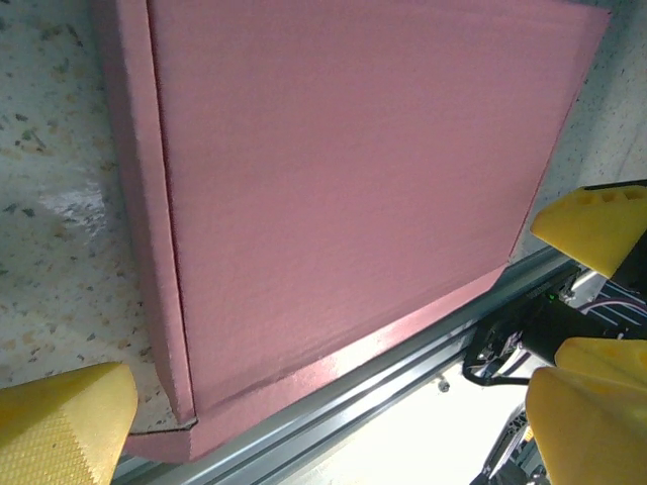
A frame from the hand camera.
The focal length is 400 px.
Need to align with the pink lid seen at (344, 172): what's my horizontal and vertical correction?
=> right: 0.004m, then up: 0.036m
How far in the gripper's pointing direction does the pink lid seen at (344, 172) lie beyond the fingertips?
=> around 0.052m
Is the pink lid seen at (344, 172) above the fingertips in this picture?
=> yes
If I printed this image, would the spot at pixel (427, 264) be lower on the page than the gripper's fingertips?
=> no
